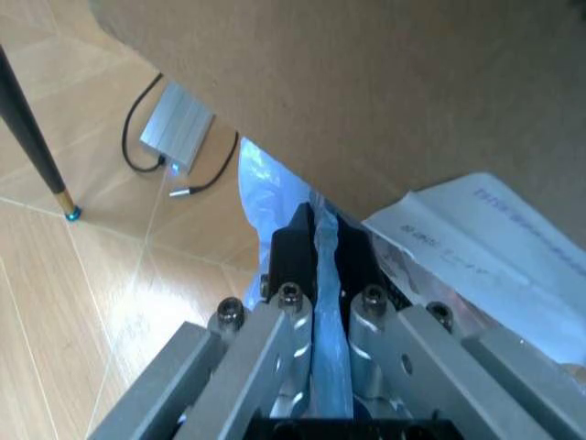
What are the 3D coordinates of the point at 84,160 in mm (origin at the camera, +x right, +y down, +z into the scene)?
(-546, -120, 775)

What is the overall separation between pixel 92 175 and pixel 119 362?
0.365 meters

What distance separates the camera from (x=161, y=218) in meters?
0.773

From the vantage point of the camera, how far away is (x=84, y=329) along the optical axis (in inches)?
26.63

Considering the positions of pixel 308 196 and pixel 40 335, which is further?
pixel 40 335

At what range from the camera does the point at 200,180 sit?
81.9cm

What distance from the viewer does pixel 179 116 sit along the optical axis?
813 mm

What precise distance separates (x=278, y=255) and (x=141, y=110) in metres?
0.877

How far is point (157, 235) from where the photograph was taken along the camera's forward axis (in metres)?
0.760

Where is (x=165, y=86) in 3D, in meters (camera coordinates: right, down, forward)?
(-0.374, -0.297, 0.870)

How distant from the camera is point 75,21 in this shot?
0.877 metres

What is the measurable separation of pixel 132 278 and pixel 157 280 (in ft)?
0.190

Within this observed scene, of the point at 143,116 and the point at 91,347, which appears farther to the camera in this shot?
the point at 143,116

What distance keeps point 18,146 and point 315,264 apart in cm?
97.0

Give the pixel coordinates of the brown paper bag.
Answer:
(366,92)

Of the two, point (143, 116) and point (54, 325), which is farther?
point (143, 116)

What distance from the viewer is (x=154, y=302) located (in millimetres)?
718

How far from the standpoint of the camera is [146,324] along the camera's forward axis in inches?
27.67

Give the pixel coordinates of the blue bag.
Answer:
(322, 276)
